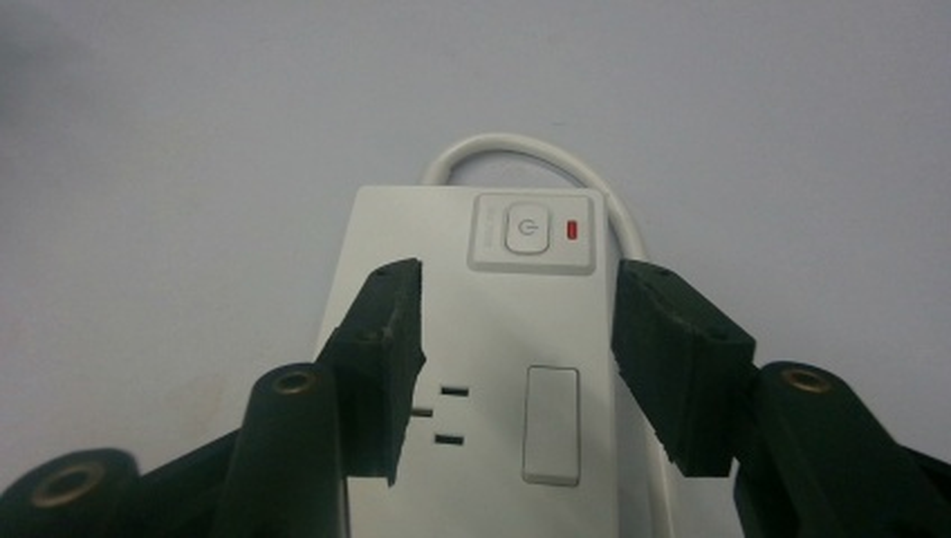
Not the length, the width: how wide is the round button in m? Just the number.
0.013

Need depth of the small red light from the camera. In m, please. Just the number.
0.151

